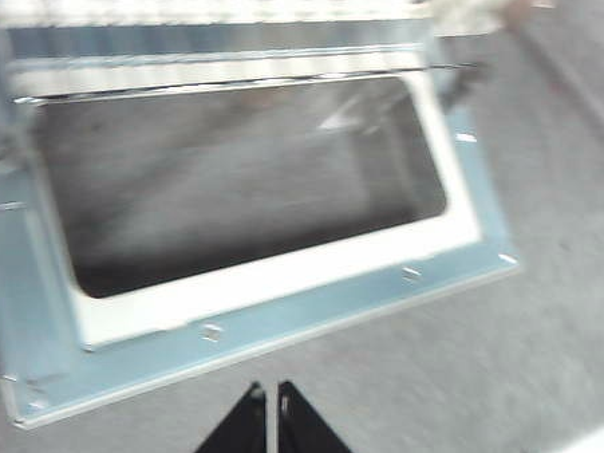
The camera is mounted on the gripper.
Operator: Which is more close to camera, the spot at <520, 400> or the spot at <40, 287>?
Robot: spot at <40, 287>
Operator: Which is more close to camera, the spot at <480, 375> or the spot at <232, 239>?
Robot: spot at <232, 239>
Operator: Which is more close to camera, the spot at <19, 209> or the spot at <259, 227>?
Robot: spot at <19, 209>
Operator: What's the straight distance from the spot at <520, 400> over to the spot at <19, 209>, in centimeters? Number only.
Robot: 33.4
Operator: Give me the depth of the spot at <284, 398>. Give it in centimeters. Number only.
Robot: 11.1
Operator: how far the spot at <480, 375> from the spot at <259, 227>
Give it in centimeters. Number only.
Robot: 17.9
